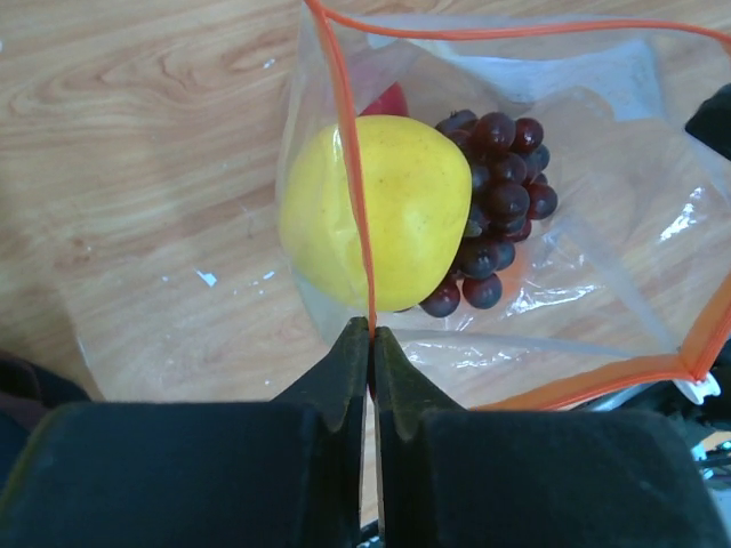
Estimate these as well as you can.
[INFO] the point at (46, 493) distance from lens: 30 millimetres
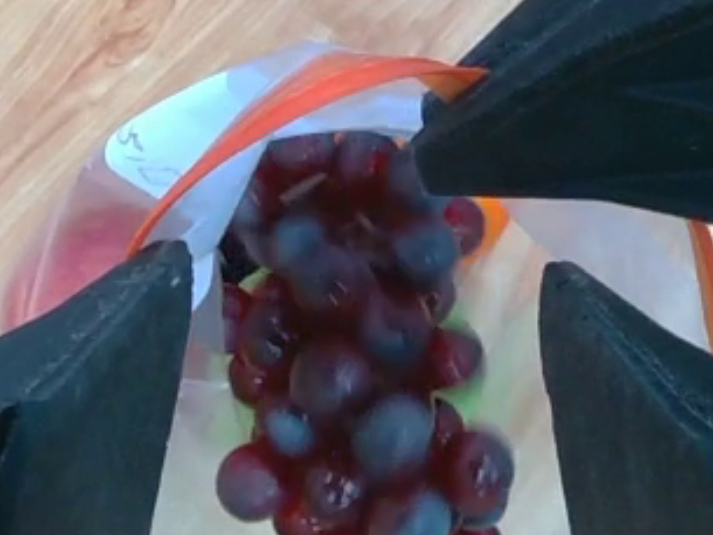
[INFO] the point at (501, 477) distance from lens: 260 millimetres
